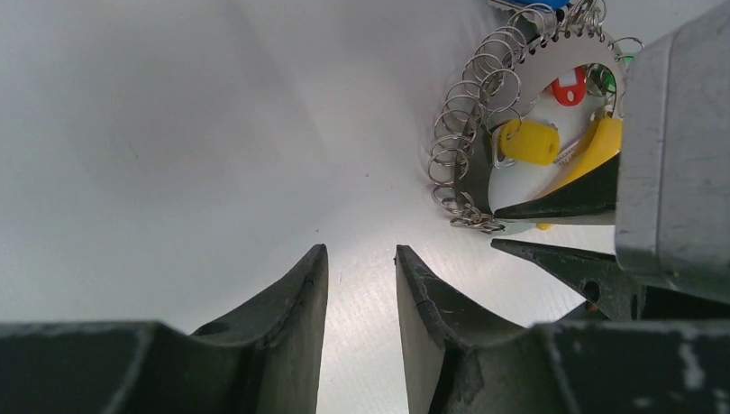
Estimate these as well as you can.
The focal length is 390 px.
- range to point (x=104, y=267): 0.168 meters.
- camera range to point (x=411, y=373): 0.100 meters.
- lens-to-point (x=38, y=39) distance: 0.156 meters.
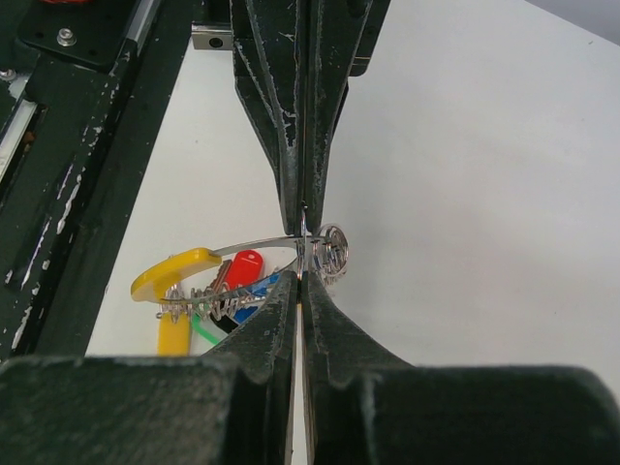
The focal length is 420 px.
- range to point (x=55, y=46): 0.326 meters.
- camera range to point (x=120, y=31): 0.350 meters.
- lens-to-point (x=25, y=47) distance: 0.320 meters.
